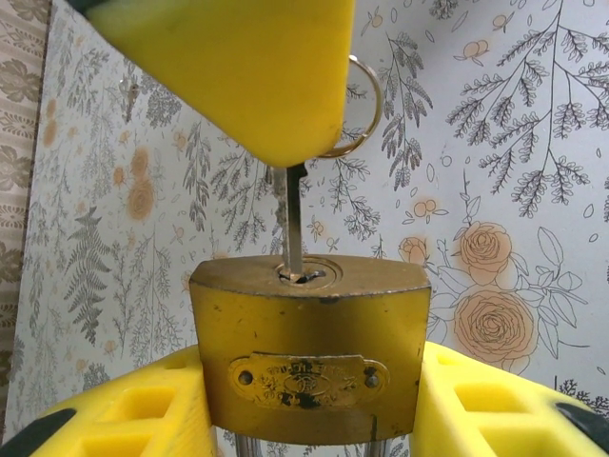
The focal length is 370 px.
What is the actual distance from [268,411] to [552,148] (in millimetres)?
195

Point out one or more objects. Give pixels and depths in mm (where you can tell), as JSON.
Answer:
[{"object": "key ring", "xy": [369, 100]}, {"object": "padlock", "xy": [309, 333], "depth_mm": 70}, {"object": "silver shackle legs", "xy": [249, 444]}]

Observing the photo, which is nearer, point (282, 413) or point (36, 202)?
point (282, 413)

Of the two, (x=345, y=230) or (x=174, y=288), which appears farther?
(x=174, y=288)

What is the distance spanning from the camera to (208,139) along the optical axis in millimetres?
339

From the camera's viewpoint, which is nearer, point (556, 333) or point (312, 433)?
point (312, 433)

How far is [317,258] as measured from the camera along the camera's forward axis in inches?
3.32

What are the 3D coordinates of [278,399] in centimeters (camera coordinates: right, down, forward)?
(-0.6, 3.5, 7.5)

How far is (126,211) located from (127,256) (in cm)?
4.9

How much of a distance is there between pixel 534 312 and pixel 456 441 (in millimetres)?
158

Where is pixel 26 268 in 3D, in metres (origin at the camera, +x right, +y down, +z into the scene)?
(-0.391, 0.055, 0.509)

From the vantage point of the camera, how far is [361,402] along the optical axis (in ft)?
0.245

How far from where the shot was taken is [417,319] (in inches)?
2.84

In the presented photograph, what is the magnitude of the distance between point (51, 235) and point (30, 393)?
0.643ft

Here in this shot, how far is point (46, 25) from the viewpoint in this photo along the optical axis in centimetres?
61.2

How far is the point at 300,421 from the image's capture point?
0.076 meters

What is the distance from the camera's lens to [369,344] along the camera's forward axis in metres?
0.071

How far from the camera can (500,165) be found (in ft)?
0.669
